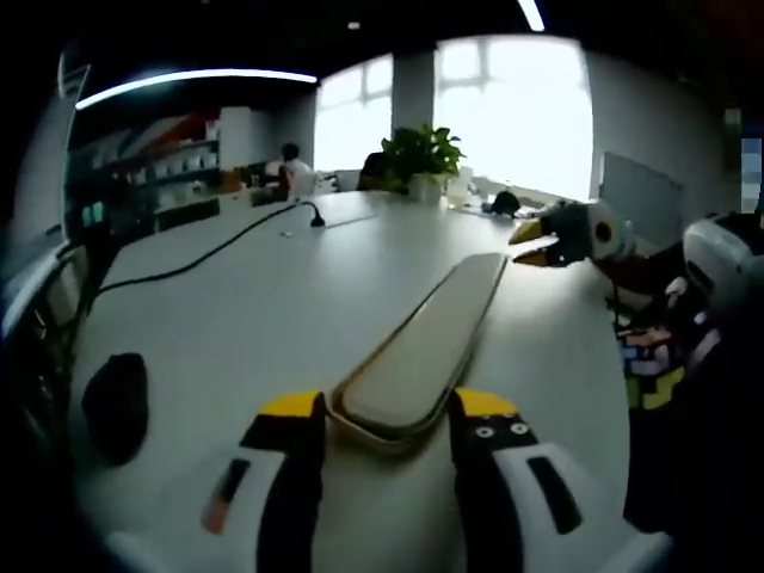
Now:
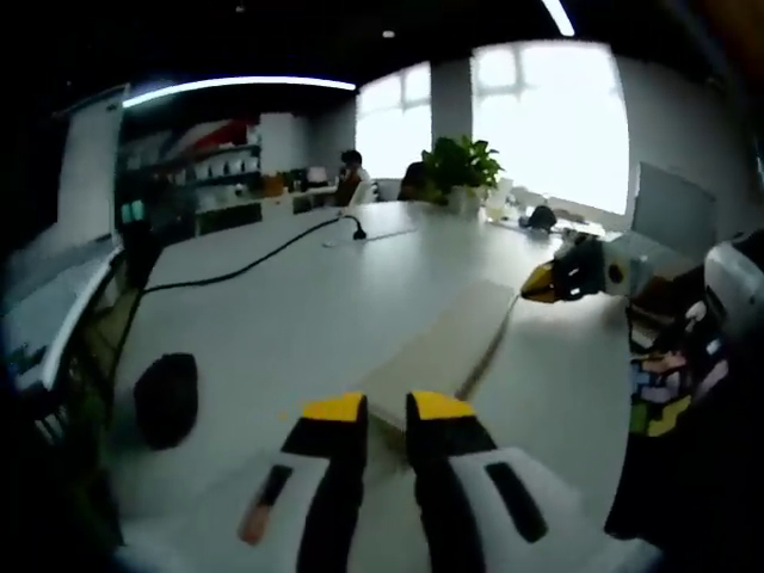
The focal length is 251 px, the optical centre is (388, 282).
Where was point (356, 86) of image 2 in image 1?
[317, 79]
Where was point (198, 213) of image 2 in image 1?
[157, 212]
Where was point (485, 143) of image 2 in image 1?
[446, 131]
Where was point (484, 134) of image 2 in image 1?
[445, 123]
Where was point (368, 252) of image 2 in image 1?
[327, 239]
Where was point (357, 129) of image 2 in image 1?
[317, 122]
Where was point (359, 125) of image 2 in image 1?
[319, 119]
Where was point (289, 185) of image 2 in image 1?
[247, 180]
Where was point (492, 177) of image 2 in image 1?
[453, 164]
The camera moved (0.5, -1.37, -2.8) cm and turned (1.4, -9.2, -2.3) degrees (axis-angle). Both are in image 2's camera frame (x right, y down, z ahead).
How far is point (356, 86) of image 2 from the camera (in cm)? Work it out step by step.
Same point in image 1: (317, 79)
Lens distortion: too large to triangulate
Depth: about 325.6 cm
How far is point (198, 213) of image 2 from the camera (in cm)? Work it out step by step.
Same point in image 1: (157, 212)
Lens distortion: too large to triangulate
Depth: about 210.8 cm
